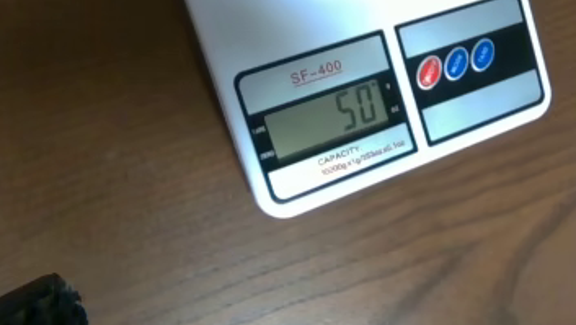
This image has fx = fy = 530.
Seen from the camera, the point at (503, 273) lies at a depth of 0.252 meters.
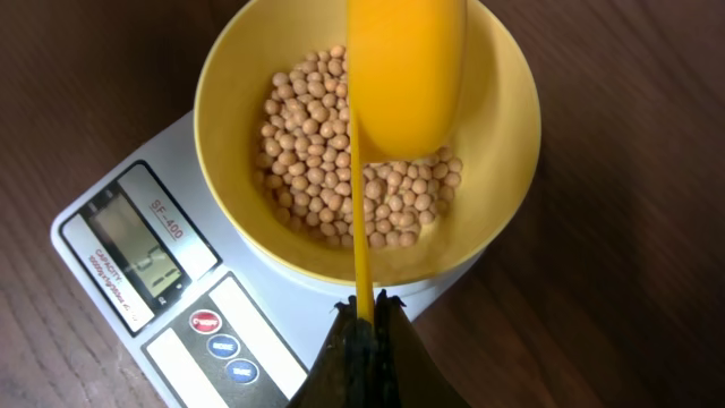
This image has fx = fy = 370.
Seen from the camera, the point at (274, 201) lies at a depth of 0.150 meters.
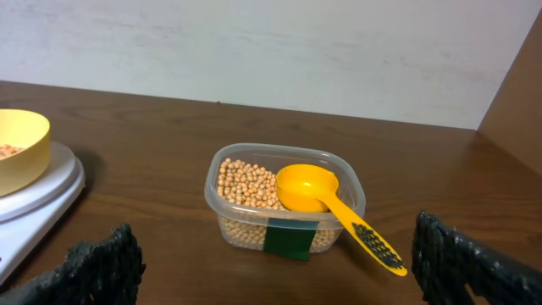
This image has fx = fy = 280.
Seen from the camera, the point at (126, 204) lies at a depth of 0.322 meters.
